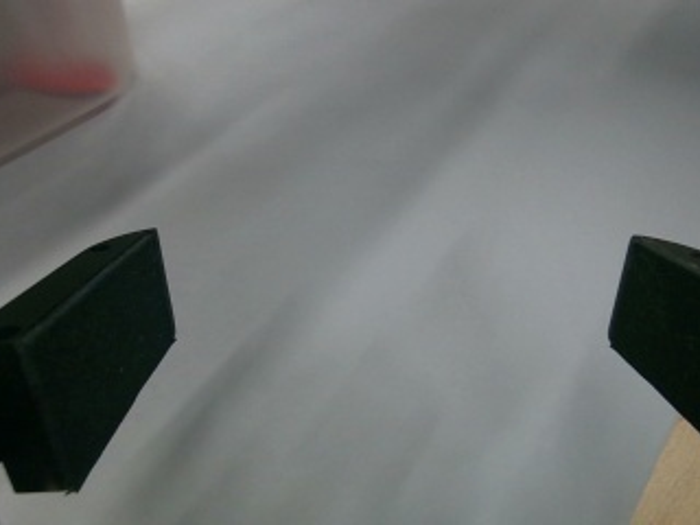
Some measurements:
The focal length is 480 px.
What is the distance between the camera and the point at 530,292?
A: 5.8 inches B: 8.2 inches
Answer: A
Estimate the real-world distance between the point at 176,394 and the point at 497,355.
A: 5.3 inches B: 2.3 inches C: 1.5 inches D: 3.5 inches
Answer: D
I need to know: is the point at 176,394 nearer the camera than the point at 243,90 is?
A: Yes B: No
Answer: A
